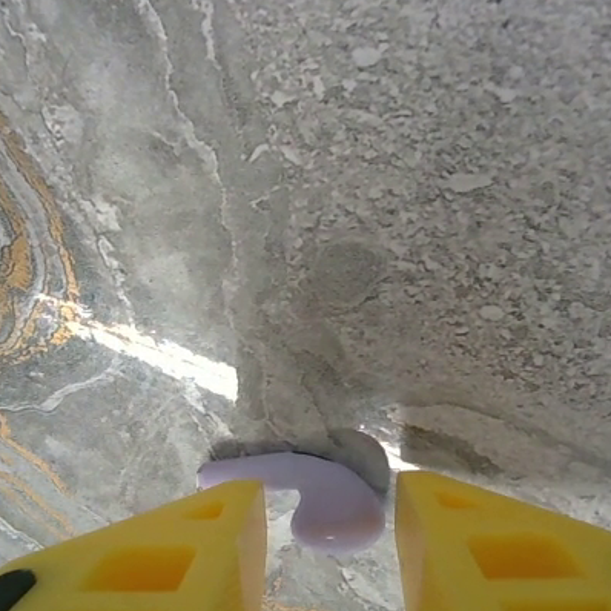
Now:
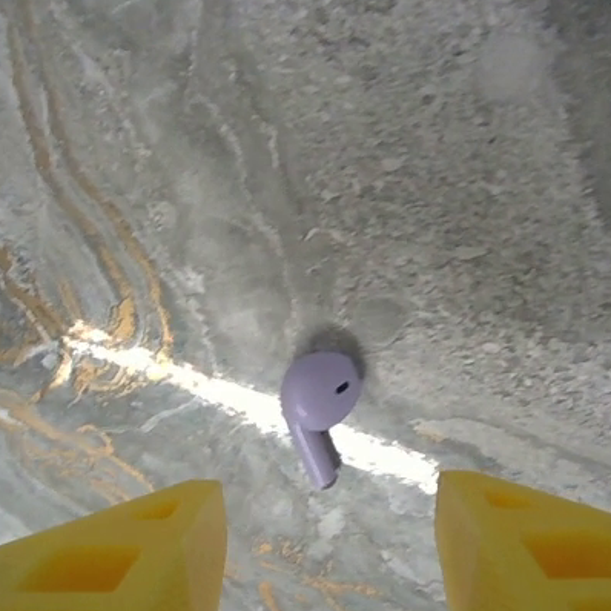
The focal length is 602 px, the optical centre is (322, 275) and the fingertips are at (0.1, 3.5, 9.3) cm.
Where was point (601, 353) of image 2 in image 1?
out of view
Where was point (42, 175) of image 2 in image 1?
out of view
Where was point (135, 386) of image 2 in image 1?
[34, 351]
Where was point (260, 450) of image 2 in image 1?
[191, 437]
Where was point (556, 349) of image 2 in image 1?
[578, 317]
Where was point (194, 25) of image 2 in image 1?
out of view
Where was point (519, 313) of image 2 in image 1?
[531, 268]
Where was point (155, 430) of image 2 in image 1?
[61, 408]
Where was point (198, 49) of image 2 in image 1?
out of view
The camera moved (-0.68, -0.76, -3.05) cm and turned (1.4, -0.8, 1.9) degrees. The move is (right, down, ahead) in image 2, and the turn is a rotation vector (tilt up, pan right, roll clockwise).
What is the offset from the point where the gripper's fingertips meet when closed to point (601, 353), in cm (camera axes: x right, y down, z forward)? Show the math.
Match in image 1: out of view, so can't triangulate
Estimated depth ~ 11.9 cm
Right of the camera = (x - centre x) * depth / focal length = (601 - 322) * 11.9 / 602 = 5.5 cm
Down from the camera = (y - centre y) * depth / focal length = (353 - 275) * 11.9 / 602 = 1.5 cm
Offset = (right, down, depth) - fingertips = (5.5, 1.5, 11.9) - (0.1, 3.5, 9.3) = (5.4, -2.0, 2.6) cm
Would closing now pinch that exact spot? no
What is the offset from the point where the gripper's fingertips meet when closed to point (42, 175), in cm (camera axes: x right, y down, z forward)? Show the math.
Match in image 1: out of view, so can't triangulate
Estimated depth ~ 12.8 cm
Right of the camera = (x - centre x) * depth / focal length = (42 - 322) * 12.8 / 602 = -6.0 cm
Down from the camera = (y - centre y) * depth / focal length = (175 - 275) * 12.8 / 602 = -2.1 cm
Offset = (right, down, depth) - fingertips = (-6.0, -2.1, 12.8) - (0.1, 3.5, 9.3) = (-6.1, -5.6, 3.5) cm
Would closing now pinch that exact spot? no
